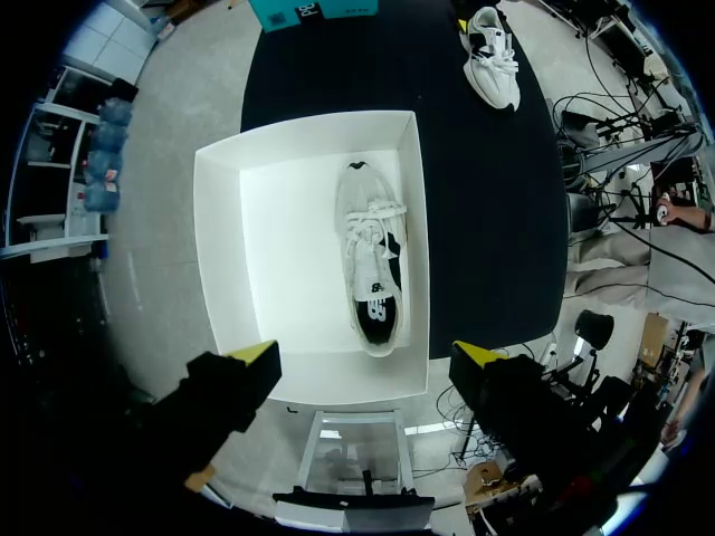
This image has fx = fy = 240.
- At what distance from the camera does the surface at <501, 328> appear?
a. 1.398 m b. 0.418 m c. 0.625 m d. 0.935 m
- b.
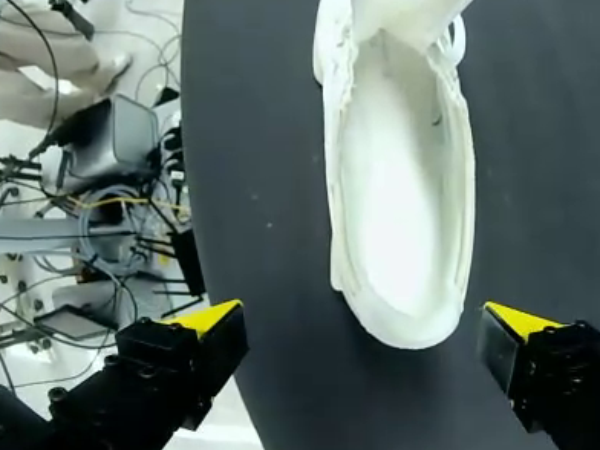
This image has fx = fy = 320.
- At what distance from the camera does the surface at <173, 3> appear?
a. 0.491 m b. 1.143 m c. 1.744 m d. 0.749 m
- b.
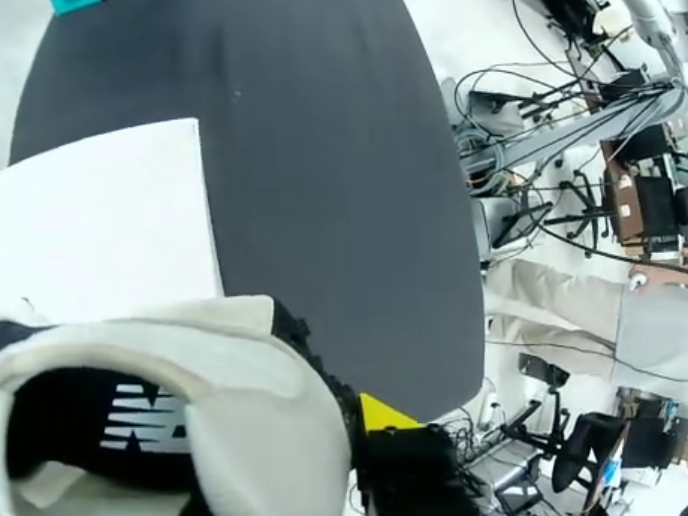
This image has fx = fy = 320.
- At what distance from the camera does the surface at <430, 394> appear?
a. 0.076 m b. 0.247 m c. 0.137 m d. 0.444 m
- d.
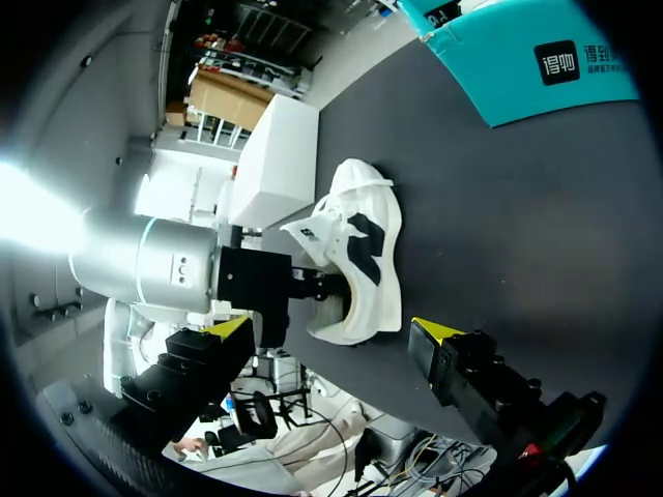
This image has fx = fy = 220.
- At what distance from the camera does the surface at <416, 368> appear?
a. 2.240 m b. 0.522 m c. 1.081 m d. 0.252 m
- d.
